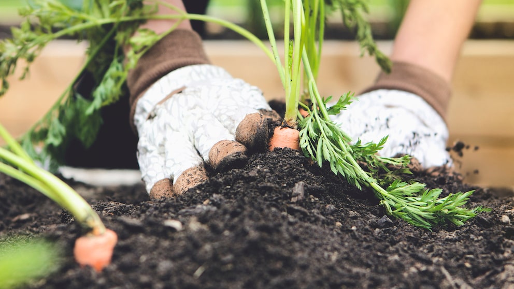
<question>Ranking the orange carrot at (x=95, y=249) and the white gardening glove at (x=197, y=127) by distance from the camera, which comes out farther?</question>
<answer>white gardening glove</answer>
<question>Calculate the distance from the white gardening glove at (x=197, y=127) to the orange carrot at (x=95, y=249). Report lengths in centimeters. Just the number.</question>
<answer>14</answer>
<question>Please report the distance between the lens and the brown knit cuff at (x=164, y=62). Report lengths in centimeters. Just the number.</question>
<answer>50</answer>
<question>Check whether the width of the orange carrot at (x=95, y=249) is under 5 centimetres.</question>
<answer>yep</answer>
